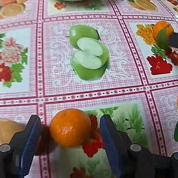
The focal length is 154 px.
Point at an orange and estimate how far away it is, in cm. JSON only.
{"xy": [70, 127], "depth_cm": 11.7}
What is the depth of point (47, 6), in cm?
23.2
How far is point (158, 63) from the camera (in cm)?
18.1
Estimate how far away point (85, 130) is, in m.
0.121
